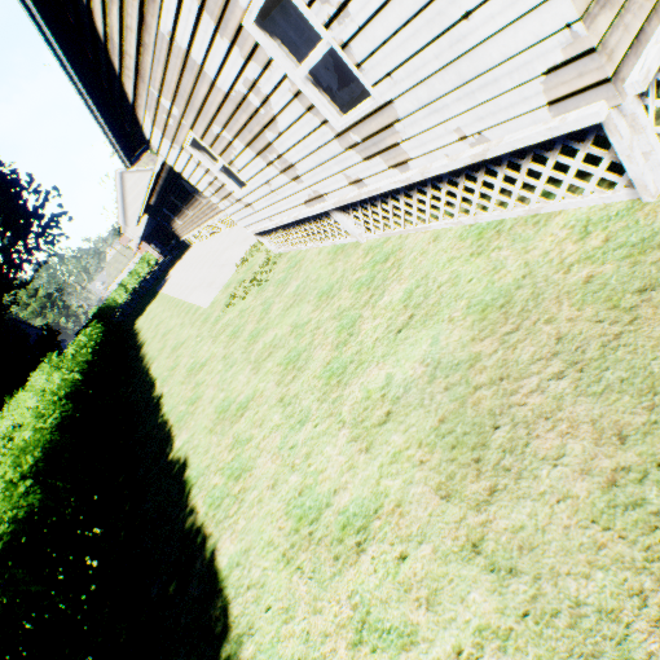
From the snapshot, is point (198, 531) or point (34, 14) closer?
point (198, 531)

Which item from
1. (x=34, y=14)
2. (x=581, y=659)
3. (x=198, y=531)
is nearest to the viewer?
(x=581, y=659)

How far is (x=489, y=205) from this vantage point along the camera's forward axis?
4961 millimetres

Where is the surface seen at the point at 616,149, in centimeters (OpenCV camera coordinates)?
(237, -149, 332)

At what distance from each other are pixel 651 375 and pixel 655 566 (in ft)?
3.84

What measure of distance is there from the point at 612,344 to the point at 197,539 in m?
5.58

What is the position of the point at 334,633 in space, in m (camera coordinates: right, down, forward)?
(0.04, 2.42, 3.36)

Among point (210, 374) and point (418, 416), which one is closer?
point (418, 416)

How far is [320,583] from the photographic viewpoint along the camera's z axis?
378 centimetres

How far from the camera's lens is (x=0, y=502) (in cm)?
711

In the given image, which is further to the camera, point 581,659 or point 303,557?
point 303,557

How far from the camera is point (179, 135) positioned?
8.77m

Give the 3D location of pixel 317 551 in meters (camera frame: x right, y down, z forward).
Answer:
(-0.11, 2.12, 4.02)

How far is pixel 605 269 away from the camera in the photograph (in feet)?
11.4

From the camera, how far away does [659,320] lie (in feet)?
9.47

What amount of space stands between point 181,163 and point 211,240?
18.9 metres

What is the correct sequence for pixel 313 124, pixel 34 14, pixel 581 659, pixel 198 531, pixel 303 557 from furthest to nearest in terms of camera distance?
pixel 34 14 → pixel 198 531 → pixel 313 124 → pixel 303 557 → pixel 581 659

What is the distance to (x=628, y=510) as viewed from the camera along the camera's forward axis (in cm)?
239

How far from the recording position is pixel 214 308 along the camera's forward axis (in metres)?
14.3

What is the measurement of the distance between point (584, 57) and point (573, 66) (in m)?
0.10

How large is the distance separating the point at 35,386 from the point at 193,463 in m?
14.4

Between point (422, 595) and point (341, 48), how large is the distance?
4942 millimetres

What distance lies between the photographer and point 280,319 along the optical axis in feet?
28.8
